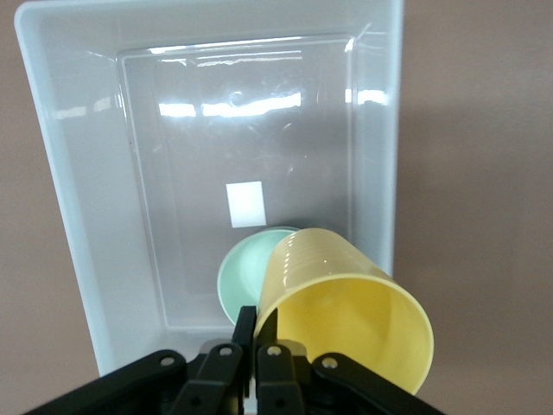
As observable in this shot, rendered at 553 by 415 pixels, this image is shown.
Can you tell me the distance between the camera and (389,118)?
8.88 inches

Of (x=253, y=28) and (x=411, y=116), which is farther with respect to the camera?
(x=411, y=116)

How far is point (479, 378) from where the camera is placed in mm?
378

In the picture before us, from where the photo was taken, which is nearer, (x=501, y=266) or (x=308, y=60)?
(x=308, y=60)

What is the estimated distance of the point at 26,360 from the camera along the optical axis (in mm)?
415

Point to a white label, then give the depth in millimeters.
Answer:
(245, 204), 342 millimeters

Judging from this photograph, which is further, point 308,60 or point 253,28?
point 308,60

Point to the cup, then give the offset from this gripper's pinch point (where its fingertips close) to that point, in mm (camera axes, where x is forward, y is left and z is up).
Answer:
[346, 311], offset (43, -52, 0)

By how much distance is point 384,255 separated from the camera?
0.806ft

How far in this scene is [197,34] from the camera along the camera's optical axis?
281mm

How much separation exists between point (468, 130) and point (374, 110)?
11.3 cm

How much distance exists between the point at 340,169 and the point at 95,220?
0.740ft

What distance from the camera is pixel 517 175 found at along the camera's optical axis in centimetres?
31.5

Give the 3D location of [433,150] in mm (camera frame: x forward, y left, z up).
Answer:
(315, -146, 57)

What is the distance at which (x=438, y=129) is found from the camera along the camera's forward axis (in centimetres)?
31.0

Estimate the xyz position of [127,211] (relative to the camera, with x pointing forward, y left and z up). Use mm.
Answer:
(332, 151, 0)

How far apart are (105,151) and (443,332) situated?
0.391 metres

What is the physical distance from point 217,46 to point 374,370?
0.938 ft

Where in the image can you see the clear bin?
(56, 173)

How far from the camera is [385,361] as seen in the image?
16.3 centimetres
